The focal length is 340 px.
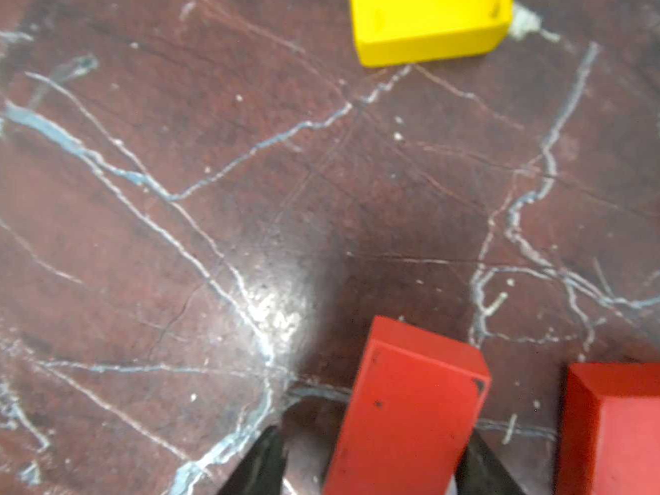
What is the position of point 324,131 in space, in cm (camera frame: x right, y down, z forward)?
(-0.1, -2.7, 8.3)

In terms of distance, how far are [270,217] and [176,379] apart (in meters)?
0.055

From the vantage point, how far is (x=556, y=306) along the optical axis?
0.267ft

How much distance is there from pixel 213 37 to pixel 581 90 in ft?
0.286

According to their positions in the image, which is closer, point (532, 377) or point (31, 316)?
point (532, 377)

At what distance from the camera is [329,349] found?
95mm

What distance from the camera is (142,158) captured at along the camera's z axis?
0.094m

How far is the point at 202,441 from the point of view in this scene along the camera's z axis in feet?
0.357

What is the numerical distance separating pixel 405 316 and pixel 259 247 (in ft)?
0.140

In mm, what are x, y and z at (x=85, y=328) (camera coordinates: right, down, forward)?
(-71, 22, 108)

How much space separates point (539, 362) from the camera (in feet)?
0.279

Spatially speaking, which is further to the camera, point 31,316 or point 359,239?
point 31,316

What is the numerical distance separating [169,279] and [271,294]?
2.9 cm

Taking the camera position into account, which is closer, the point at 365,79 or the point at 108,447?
the point at 365,79

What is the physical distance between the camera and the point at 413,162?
8.0 centimetres

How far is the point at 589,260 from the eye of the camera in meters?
0.078

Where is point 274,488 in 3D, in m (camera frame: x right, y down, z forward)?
(-0.014, 0.059, 0.091)

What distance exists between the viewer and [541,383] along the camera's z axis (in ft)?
0.283

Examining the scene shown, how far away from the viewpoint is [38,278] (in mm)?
107

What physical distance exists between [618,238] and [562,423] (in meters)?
0.050
